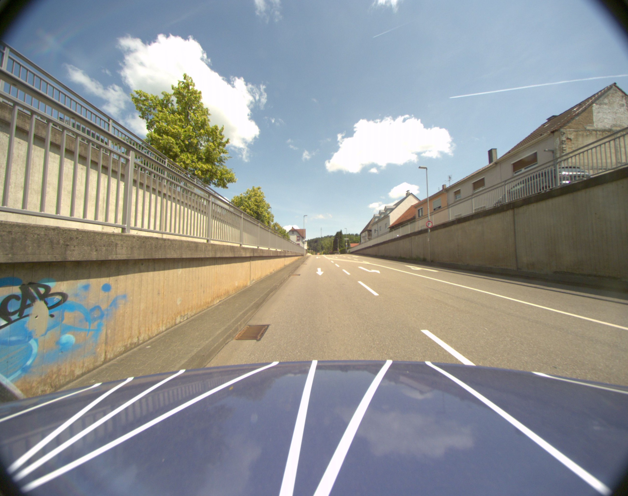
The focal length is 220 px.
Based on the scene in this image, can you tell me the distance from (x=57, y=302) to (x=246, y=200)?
26.8 m

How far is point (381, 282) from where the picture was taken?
1092 centimetres

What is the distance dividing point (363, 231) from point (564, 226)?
210ft

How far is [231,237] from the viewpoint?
708cm

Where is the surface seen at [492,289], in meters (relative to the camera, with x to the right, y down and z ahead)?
(6.69, 1.48, 8.33)

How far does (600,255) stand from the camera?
7734mm

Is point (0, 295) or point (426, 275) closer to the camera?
point (0, 295)

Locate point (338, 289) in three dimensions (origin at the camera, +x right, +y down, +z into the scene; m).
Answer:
(0.97, 1.64, 9.27)

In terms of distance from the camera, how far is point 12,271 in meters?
1.86

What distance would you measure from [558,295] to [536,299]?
1.18 m

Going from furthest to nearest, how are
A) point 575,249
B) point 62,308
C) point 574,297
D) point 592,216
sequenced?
1. point 575,249
2. point 592,216
3. point 574,297
4. point 62,308

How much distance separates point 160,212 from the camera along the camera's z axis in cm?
387

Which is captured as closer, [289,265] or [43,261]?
[43,261]

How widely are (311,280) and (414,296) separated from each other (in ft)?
17.9

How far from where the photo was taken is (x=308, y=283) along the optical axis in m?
10.9

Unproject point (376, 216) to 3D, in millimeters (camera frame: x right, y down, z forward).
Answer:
(16305, -9017, 59001)

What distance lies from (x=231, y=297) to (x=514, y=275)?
43.0 ft

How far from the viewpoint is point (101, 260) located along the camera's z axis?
2.62m

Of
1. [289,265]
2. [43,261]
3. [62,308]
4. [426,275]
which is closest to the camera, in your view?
[43,261]

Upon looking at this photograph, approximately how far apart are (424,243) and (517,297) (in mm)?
13956

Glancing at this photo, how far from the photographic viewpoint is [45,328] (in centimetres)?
215

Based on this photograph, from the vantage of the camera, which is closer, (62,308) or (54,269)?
(54,269)

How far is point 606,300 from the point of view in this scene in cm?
643
